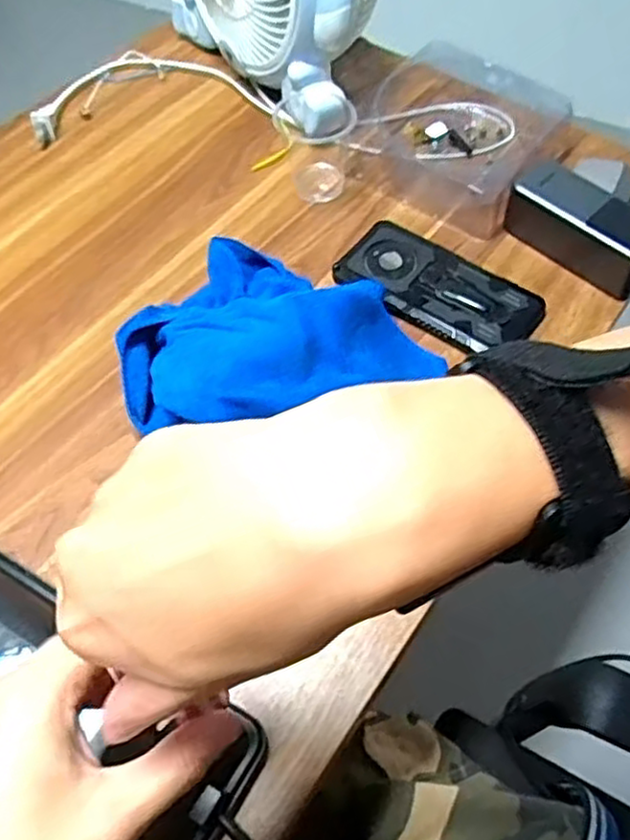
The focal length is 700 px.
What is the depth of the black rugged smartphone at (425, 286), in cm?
58.9
